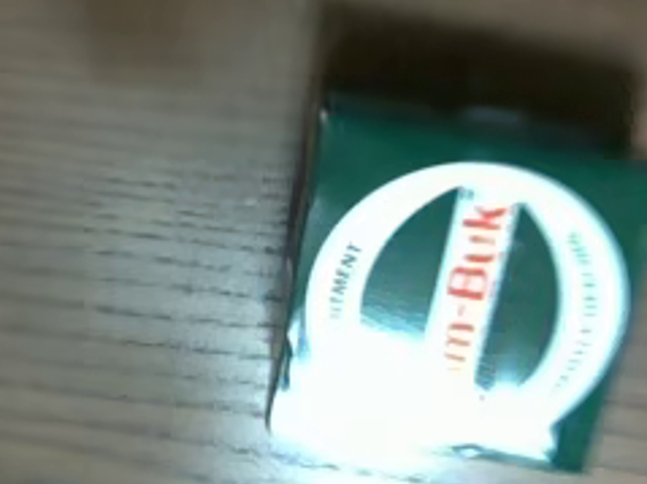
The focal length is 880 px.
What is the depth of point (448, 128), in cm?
14.5
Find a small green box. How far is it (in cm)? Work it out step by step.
Position in the image: (477, 223)
Edge pixels: (291, 265), (629, 308)
Size in the image = √((629 − 291)² + (308 − 265)²) = 341 px
Physical size ≈ 5.9 cm
Distance = focal length × physical size ÷ size in the image = 880 × 5.9 ÷ 341 = 15.2 cm
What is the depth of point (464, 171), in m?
0.14
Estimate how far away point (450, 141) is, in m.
0.14
